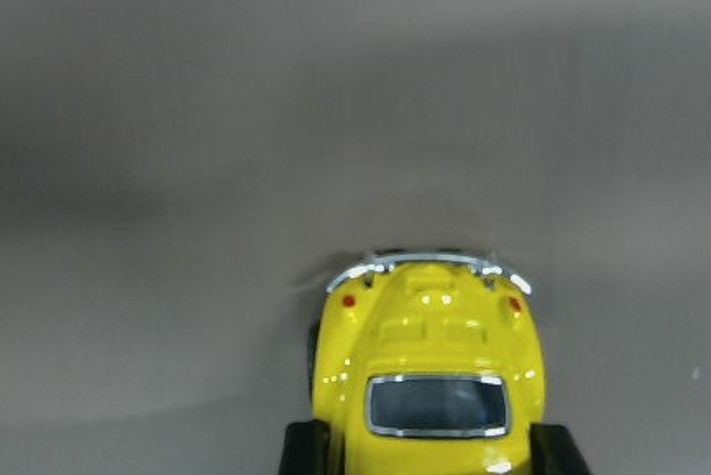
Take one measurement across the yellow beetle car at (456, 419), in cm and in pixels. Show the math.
Actual size ≈ 4.1 cm
Edges: (319, 419), (539, 419)
Size in the image = 539 − 319 = 220 px
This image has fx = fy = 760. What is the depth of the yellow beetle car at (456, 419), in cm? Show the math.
Distance = focal length × actual size / size in the image = 760 × 4.1 / 220 = 14.2 cm
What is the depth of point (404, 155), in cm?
15.6
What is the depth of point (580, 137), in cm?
15.8
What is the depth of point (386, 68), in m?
0.151
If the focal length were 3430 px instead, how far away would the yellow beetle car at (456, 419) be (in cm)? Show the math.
Distance = focal length × actual size / size in the image = 3430 × 4.1 / 220 = 63.9 cm
